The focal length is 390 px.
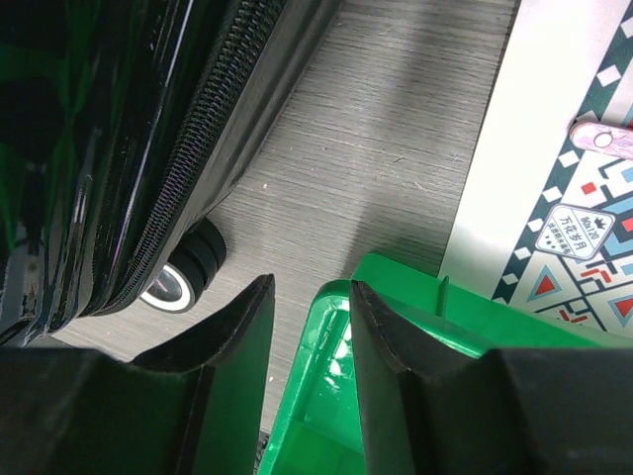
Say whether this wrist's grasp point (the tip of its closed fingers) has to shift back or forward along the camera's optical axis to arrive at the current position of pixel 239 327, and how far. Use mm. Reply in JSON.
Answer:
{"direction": "back", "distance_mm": 57}

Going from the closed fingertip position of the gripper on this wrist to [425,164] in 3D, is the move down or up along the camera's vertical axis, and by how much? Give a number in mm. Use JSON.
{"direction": "up", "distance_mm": 56}

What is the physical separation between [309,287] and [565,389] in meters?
0.249

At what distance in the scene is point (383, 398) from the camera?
0.072 meters

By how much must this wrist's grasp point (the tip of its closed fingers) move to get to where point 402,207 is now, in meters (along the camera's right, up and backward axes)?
(0.051, 0.035, -0.074)

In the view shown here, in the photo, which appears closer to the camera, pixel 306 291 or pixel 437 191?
pixel 437 191

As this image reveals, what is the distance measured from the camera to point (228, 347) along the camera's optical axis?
0.080 meters

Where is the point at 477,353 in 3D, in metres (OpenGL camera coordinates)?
(0.074, -0.054, -0.179)

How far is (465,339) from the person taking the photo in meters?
0.181

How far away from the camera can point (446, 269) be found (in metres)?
0.232

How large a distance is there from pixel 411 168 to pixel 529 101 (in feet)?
0.205

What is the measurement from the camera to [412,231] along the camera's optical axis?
22.8 cm

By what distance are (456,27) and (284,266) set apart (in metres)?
0.178

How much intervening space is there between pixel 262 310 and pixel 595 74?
0.166 meters

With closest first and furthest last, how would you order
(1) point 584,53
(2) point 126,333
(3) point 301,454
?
1. (1) point 584,53
2. (3) point 301,454
3. (2) point 126,333

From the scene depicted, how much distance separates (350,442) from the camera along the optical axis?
0.359 metres

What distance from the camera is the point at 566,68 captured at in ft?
0.533

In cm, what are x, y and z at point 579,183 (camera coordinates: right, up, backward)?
(12.5, 2.6, -18.4)

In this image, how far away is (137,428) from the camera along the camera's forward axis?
45 millimetres

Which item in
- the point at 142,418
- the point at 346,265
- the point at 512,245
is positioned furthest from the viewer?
the point at 346,265

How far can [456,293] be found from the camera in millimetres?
226

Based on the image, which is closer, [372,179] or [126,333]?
[372,179]

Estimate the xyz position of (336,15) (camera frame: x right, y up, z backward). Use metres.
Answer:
(0.009, 0.105, -0.182)

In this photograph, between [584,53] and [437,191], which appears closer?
[584,53]

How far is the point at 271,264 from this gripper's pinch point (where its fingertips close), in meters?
0.134

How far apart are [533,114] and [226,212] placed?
19.2cm

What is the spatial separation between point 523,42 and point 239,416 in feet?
0.587
